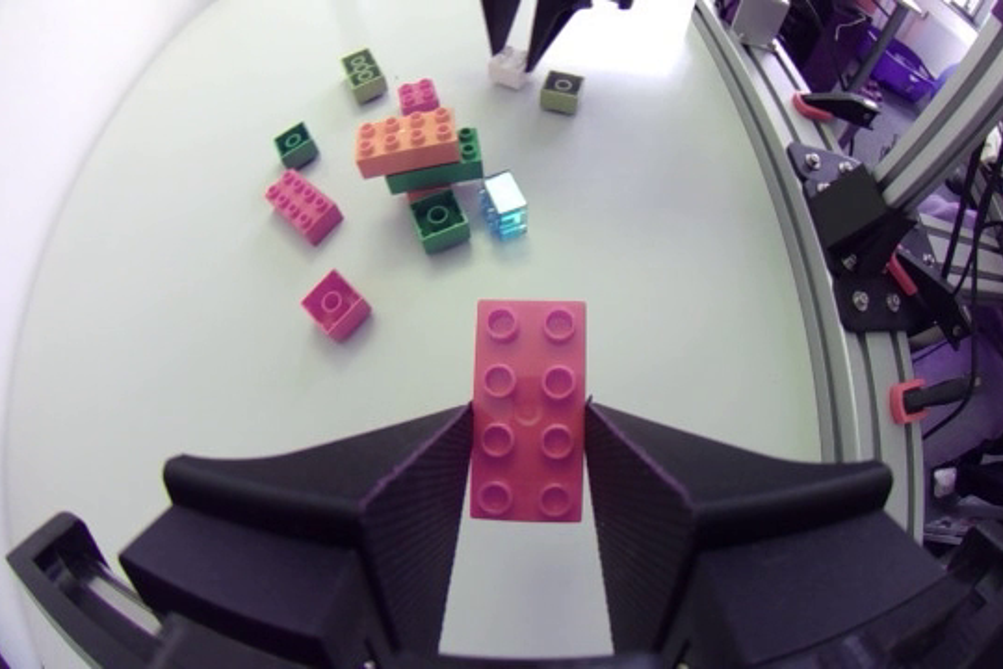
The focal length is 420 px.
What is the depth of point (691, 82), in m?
0.355
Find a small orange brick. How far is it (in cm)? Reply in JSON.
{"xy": [402, 142], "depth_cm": 23.3}
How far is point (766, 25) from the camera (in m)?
0.319
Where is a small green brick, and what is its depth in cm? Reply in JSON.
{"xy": [442, 225], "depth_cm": 26.1}
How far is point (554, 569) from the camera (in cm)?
20.0
